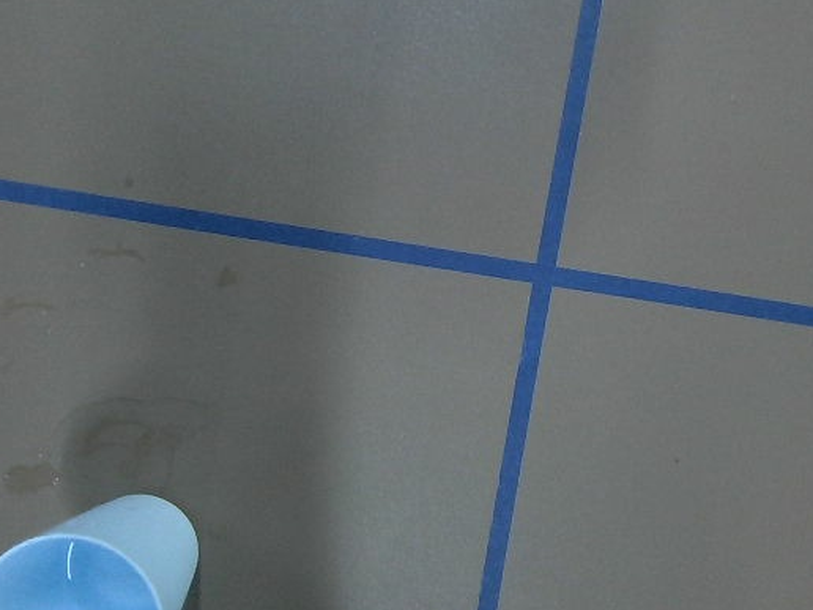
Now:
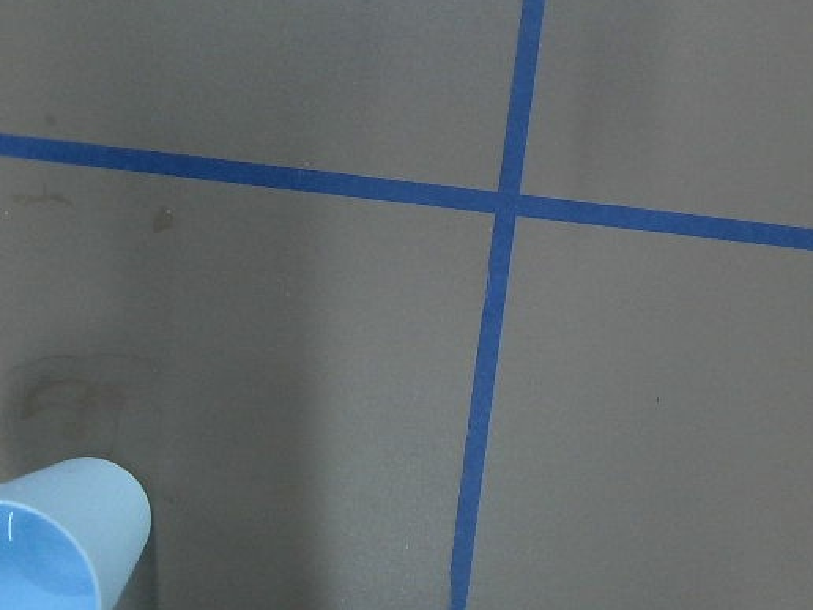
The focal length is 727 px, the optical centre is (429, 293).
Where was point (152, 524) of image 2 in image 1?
[198, 559]
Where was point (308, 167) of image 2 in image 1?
[362, 234]
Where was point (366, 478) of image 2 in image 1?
[401, 524]
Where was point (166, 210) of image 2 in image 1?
[229, 268]
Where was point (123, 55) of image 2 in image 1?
[199, 126]
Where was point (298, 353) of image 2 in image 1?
[344, 405]
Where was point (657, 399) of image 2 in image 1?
[676, 461]
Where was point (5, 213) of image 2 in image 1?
[81, 264]
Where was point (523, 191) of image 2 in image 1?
[560, 264]
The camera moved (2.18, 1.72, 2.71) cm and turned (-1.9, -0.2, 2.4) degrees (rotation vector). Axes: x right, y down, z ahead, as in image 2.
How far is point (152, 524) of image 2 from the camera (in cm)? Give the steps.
Match in image 1: (198, 559)
Lens distortion: small
Without the rotation = (198, 559) rotated by (1.9, 0.2, -2.4) degrees = (214, 541)
Disparity in x = 214 − 152 = 62 px
Pixels from centre = 214 − 429 = -215 px
Depth = (focal length × move right − pixels from centre × move ahead) / disparity = (727 × 2.18 − (-215) × 2.71) / 62 = (1584.86 − (-582.65)) / 62 = 2167.51 / 62 = 35.0 cm
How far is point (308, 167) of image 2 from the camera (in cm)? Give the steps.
Match in image 1: (362, 234)
Lens distortion: small
Without the rotation = (362, 234) rotated by (1.9, 0.2, -2.4) degrees = (361, 213)
Disparity in x = 361 − 308 = 53 px
Pixels from centre = 361 − 429 = -68 px
Depth = (focal length × move right − pixels from centre × move ahead) / disparity = (727 × 2.18 − (-68) × 2.71) / 53 = (1584.86 − (-184.28)) / 53 = 1769.14 / 53 = 33.4 cm
